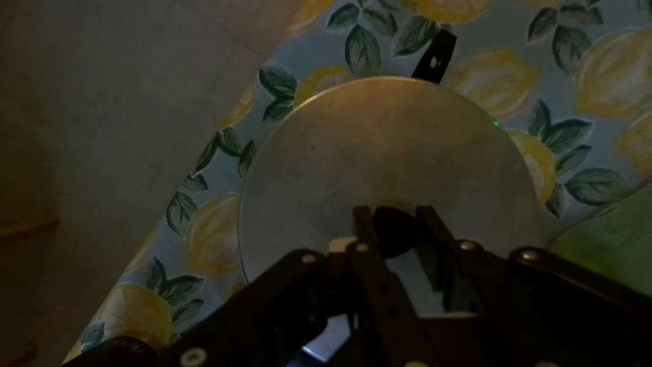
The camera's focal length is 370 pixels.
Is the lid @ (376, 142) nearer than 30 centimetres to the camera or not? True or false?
True.
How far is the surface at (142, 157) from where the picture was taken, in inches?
45.4 inches.
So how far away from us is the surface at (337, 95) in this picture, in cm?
It's roughly 17.6 centimetres from the lens.
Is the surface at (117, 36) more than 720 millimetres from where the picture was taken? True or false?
True.
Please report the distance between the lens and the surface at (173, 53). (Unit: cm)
Depth: 112.9 centimetres.
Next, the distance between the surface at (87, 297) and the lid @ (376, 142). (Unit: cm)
Around 134.4 centimetres.
